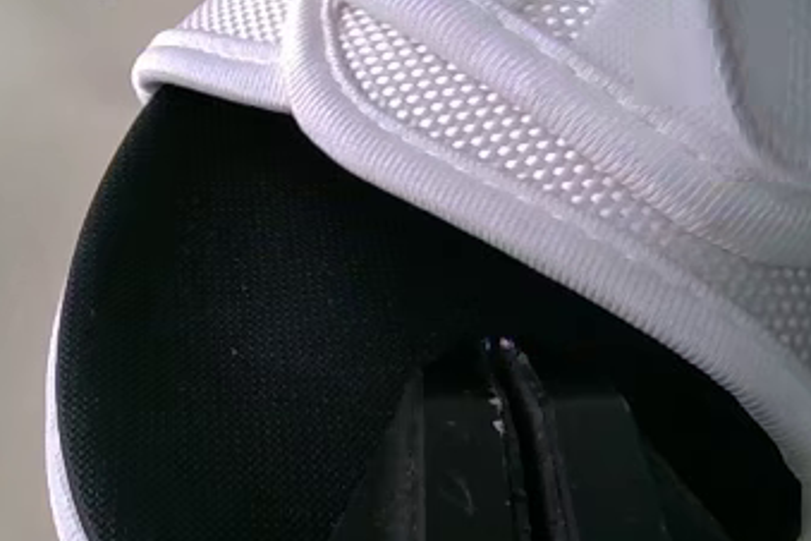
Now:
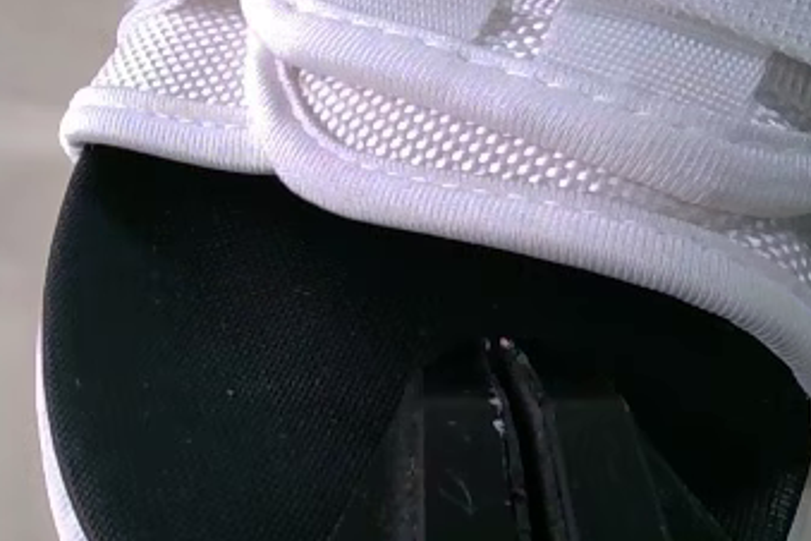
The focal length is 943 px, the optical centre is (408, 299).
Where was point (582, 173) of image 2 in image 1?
moved
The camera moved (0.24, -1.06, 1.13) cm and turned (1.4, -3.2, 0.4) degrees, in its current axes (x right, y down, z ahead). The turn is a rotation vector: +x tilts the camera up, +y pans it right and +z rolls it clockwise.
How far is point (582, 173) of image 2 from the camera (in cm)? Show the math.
Match in image 1: it moved, so can't triangulate
Depth ≈ 8.1 cm
